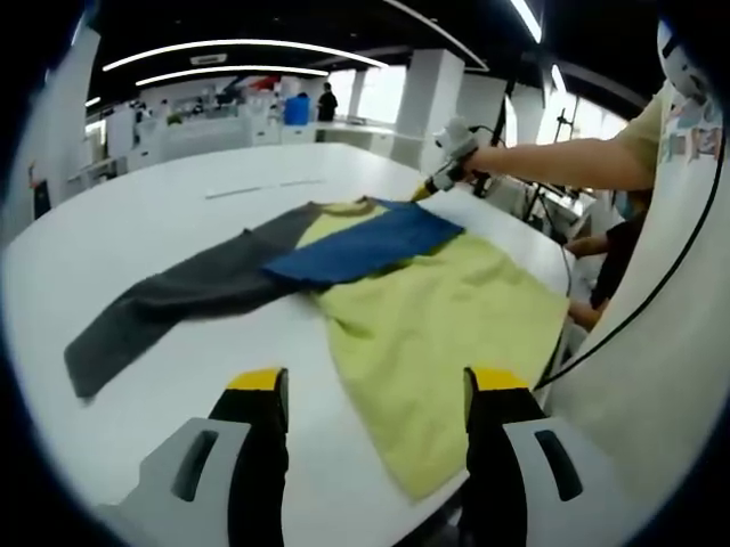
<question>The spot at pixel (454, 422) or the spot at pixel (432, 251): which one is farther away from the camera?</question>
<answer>The spot at pixel (432, 251) sits farther back.</answer>
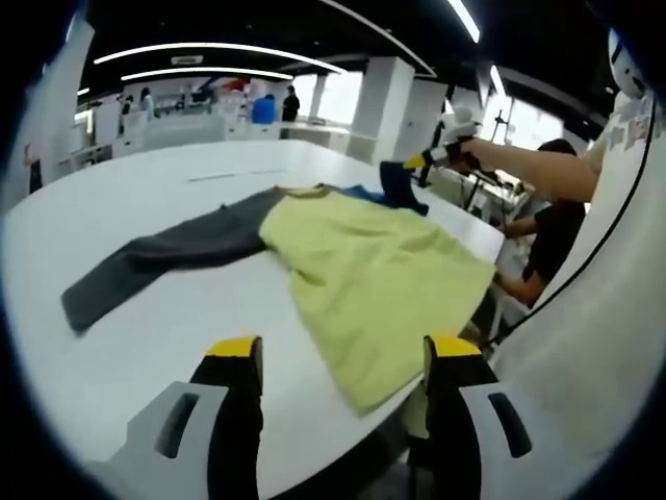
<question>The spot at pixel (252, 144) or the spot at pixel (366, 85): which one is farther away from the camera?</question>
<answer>The spot at pixel (366, 85) sits farther back.</answer>
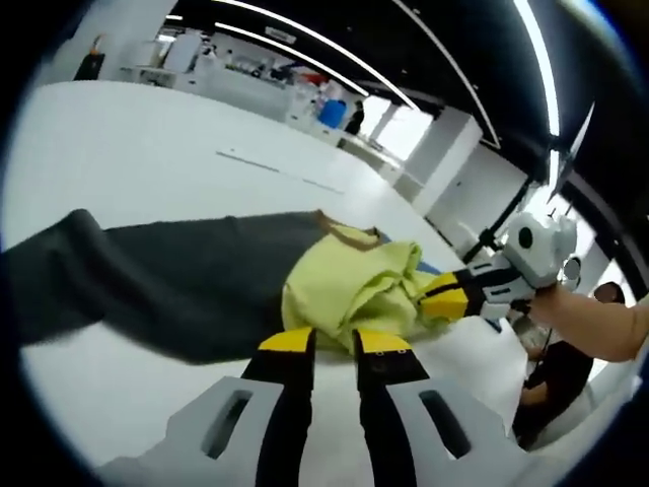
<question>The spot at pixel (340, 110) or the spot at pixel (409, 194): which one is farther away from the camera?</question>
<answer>The spot at pixel (409, 194) sits farther back.</answer>
